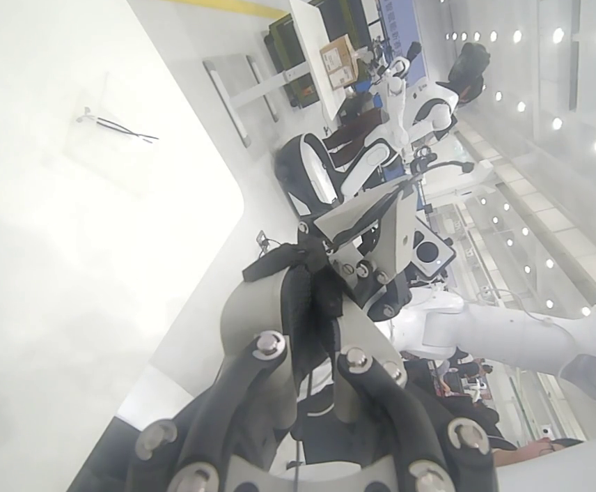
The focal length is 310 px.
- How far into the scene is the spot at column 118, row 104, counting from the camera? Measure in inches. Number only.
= 16.6
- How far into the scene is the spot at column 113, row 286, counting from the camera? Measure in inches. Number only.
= 13.3
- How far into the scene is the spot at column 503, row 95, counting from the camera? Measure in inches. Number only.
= 224.4
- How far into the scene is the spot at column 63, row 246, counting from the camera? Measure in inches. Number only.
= 12.1
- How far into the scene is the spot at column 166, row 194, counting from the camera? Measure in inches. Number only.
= 17.5
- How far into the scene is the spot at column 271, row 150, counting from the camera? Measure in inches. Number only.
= 98.5
